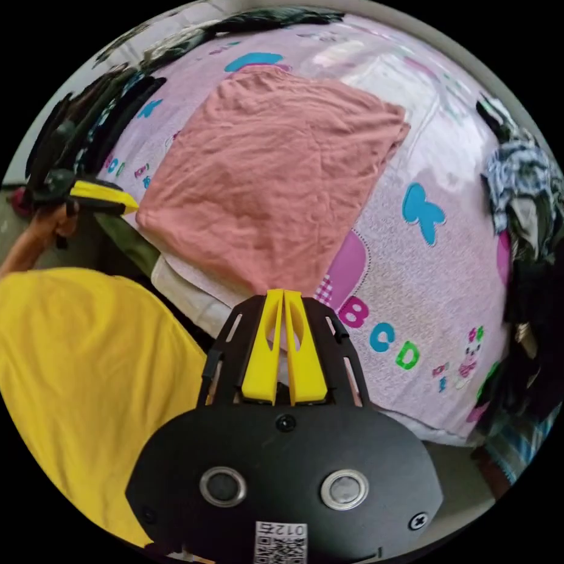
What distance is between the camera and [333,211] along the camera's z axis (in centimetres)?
21.4

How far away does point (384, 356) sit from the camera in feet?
0.75

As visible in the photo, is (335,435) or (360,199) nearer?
(335,435)

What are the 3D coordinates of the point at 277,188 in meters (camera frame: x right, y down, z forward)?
(-0.006, -0.130, 0.219)

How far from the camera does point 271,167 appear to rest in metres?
0.21

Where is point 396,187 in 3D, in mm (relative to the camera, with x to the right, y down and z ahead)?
(173, -145, 202)

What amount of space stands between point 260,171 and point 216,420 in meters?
0.27

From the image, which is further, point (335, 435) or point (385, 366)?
point (385, 366)

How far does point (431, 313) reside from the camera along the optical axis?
212 mm

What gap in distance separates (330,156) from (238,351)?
0.27m

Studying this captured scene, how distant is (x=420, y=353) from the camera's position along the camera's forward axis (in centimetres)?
21.6

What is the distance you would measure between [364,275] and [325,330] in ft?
0.57

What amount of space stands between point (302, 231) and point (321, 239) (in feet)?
0.09

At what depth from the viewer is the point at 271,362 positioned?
0.225 ft

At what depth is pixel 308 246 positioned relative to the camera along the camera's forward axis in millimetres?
224

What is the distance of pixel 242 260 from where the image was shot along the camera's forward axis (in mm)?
233

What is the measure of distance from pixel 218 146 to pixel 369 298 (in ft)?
1.09

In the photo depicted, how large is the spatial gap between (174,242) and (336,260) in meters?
0.24

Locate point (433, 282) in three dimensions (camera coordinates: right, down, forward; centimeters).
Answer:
(24.2, -0.3, 20.7)

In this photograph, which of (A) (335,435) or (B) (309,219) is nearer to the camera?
(A) (335,435)

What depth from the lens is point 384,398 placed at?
0.22 m
